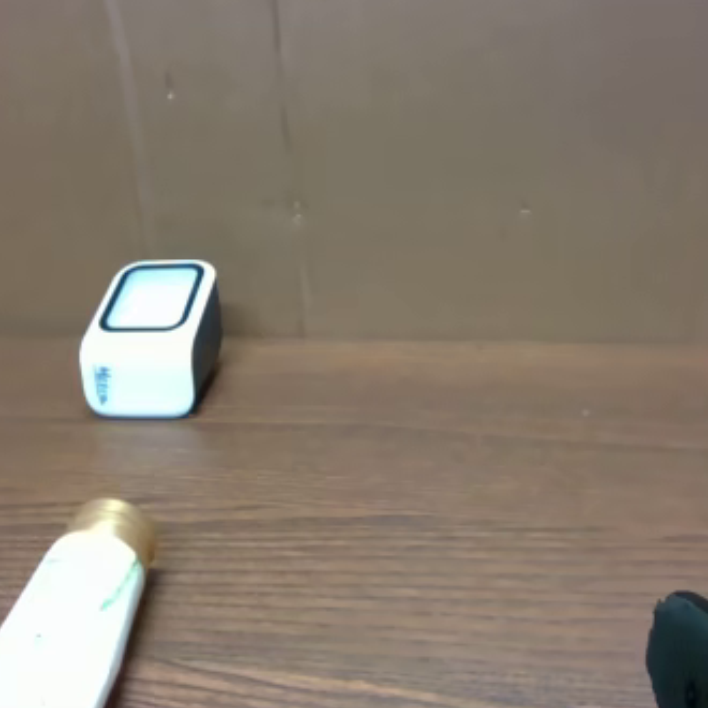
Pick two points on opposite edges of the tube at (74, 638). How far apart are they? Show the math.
Real size ≈ 5.5 cm
Edges: (8, 617), (125, 654)
Size in pixels = √((125 - 8)² + (654 - 617)²) = 123 px
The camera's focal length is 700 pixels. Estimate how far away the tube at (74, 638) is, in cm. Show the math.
Depth = focal length · real size / size in pixels = 700 · 5.5 / 123 = 31.3 cm
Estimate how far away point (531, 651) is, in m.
0.315
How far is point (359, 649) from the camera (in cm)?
32.3
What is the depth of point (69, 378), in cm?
61.9
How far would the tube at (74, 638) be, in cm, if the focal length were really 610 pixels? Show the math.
Depth = focal length · real size / size in pixels = 610 · 5.5 / 123 = 27.3 cm
